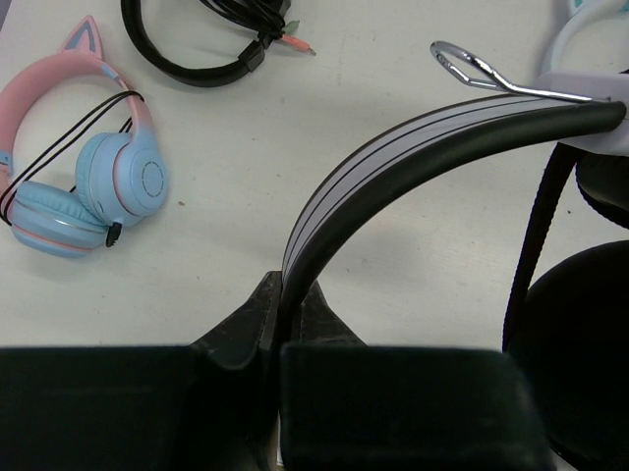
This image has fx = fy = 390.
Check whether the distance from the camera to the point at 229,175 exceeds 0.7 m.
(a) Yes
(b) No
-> (b)
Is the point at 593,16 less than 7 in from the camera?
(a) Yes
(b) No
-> (b)
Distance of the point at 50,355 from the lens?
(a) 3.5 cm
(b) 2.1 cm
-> (a)
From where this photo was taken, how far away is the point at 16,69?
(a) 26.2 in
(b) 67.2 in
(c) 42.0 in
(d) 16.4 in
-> (d)
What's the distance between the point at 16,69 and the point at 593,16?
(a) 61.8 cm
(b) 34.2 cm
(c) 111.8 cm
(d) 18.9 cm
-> (a)
